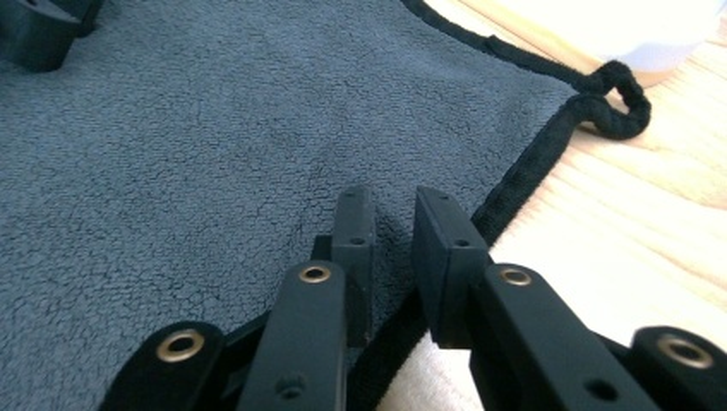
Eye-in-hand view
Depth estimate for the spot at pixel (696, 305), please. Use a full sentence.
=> Relative to the camera, the spot at pixel (696, 305) sits at a depth of 0.118 m.
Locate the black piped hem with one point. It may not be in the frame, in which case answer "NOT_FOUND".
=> (522, 175)
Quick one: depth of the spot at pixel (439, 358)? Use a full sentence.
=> Relative to the camera, the spot at pixel (439, 358) sits at a depth of 0.102 m.
